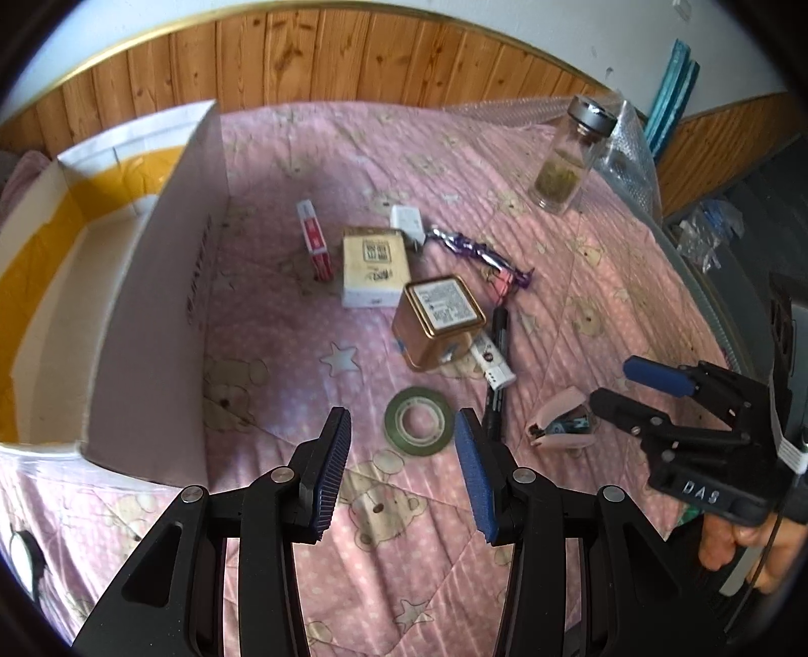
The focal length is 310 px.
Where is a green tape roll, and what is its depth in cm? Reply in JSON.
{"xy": [418, 420], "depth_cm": 20.9}
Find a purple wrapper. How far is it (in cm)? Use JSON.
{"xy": [480, 252], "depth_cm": 28.6}
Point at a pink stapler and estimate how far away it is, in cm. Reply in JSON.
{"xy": [560, 424], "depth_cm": 20.6}
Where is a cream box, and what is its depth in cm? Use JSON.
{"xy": [373, 273], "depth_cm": 23.6}
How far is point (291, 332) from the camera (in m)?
0.22
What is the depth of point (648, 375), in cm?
16.6
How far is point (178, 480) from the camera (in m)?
0.12
